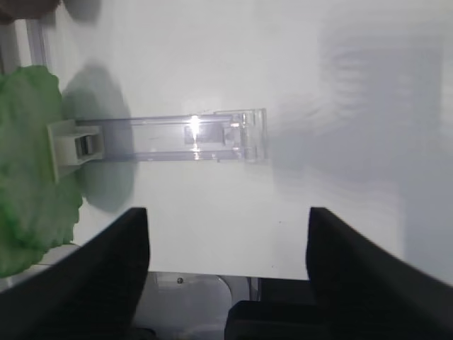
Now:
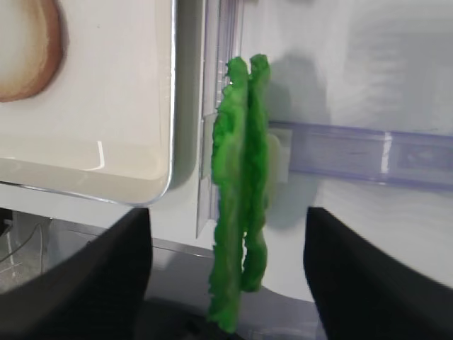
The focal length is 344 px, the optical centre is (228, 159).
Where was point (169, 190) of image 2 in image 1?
hidden
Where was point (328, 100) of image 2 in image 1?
[124, 98]
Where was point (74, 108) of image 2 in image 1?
out of view
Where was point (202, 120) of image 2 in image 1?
hidden
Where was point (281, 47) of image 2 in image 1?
[80, 61]
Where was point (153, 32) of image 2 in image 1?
out of view
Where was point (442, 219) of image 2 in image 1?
[227, 181]
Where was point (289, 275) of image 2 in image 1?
hidden
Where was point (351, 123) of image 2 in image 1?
[145, 115]
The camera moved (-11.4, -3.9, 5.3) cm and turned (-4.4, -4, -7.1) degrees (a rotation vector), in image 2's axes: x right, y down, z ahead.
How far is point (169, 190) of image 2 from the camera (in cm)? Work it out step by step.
In image 1: hidden, so can't triangulate
Estimated depth ≈ 25.5 cm
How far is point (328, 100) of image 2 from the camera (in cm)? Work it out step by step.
In image 1: (124, 98)
Lens distortion: small
With the camera's turn undone = (124, 98) rotated by (4.4, 4, 7.1) degrees = (158, 61)
Shift in x = 158 − 328 = -170 px
Pixels from centre = 158 − 228 = -70 px
Depth = (focal length × move right − pixels from centre × move ahead) / shift = (344 × (-11.4) − (-70) × 5.3) / (-170) = (-3921.6 − (-371)) / (-170) = -3550.6 / (-170) = 20.9 cm
